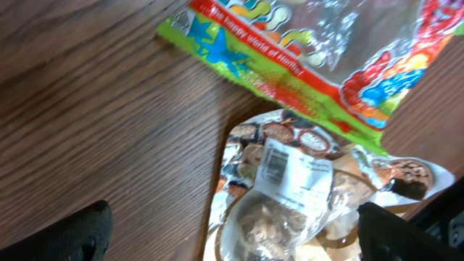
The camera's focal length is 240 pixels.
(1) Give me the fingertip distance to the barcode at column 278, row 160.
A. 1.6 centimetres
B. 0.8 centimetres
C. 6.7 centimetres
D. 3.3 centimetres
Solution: C.
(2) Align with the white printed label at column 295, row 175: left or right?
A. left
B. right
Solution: B.
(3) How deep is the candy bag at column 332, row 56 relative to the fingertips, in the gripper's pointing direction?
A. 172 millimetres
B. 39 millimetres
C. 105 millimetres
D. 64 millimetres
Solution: B.
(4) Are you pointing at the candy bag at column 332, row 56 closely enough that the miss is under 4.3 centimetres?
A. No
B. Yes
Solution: A.
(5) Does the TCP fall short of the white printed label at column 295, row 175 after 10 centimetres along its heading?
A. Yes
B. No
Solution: B.
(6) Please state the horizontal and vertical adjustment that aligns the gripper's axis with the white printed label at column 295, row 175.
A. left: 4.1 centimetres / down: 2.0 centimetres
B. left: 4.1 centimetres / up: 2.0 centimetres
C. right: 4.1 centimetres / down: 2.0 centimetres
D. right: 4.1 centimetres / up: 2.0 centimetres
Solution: C.
